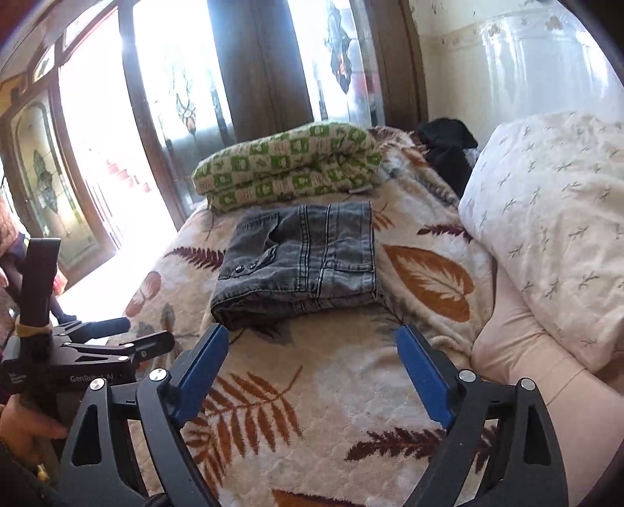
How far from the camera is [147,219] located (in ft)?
6.227

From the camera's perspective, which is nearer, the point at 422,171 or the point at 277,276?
the point at 277,276

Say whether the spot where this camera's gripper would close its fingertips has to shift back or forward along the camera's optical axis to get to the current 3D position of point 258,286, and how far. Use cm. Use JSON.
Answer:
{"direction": "forward", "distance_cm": 14.2}

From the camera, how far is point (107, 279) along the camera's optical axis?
1.331 m

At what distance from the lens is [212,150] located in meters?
1.171

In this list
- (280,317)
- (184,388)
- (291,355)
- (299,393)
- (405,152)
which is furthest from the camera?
(405,152)

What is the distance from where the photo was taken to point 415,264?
349mm

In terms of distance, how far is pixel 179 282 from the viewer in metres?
0.404

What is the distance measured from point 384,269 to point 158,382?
333 millimetres

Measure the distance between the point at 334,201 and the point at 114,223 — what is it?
215.7 cm

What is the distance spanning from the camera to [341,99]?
0.986 meters

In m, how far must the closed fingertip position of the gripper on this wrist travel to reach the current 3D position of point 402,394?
0.158

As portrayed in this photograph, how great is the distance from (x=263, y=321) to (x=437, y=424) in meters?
0.247

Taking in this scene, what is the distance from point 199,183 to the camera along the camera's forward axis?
0.511m

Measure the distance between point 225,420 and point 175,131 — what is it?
1469 mm

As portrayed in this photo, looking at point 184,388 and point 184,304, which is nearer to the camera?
point 184,388

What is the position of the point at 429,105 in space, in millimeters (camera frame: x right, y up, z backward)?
(595, 773, -904)

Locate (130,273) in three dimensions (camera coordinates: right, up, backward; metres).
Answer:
(-1.257, -0.091, -1.344)

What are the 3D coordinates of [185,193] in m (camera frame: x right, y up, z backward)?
(-0.781, 0.419, -1.329)

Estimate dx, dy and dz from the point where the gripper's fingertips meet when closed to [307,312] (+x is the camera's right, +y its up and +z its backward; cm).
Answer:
(-0.5, -3.3, -18.4)

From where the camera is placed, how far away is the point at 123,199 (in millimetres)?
1697

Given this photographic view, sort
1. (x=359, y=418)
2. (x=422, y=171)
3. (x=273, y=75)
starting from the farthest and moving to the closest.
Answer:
(x=273, y=75)
(x=422, y=171)
(x=359, y=418)

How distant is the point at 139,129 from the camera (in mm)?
1062

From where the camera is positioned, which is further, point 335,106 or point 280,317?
point 335,106

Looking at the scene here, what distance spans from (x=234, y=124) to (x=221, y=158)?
2.467ft

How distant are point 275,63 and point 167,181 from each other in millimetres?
959

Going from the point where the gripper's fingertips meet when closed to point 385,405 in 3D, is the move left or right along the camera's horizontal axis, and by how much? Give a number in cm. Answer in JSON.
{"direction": "right", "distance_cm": 7.4}
